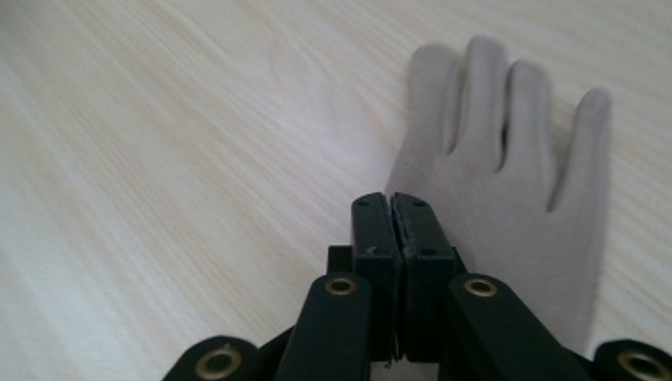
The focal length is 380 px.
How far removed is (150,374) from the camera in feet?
0.431

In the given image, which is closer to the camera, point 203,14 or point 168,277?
point 168,277

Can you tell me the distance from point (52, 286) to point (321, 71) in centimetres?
14.5

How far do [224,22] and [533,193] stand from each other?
6.92 inches

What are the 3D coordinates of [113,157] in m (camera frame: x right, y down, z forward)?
(-0.097, -0.014, 0.170)

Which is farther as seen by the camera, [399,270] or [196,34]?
[196,34]

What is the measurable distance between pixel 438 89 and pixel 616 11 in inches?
4.86

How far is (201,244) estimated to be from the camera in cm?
15.2

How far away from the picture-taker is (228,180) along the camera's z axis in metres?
0.164

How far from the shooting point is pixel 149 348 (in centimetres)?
13.5

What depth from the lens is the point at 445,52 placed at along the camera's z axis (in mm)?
195

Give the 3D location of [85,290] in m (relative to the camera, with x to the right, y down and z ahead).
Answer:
(-0.093, 0.037, 0.144)

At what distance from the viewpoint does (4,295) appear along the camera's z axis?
0.144m

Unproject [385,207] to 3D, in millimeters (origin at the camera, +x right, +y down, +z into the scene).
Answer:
(14, 5, 108)

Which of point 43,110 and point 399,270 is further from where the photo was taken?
point 43,110

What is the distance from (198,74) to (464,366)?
0.177 meters

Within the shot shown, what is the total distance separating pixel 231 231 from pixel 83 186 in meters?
0.068

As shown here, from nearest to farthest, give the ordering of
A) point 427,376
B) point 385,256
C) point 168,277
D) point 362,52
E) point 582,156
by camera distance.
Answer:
point 385,256
point 427,376
point 168,277
point 582,156
point 362,52

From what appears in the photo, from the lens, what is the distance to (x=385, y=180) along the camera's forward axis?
0.165m

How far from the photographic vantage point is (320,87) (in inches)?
7.35

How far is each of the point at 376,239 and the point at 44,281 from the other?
0.443ft

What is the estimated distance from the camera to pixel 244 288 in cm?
14.4

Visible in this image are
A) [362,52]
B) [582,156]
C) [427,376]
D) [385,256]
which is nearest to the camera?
[385,256]
